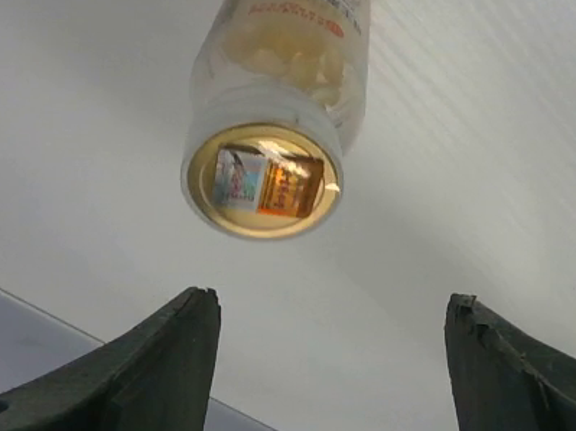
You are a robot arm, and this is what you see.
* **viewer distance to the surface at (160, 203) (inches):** 11.3
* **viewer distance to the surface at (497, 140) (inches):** 9.3
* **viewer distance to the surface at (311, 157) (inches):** 5.4
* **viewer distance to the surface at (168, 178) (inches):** 10.8
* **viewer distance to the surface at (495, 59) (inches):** 8.3
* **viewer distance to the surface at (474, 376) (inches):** 4.4
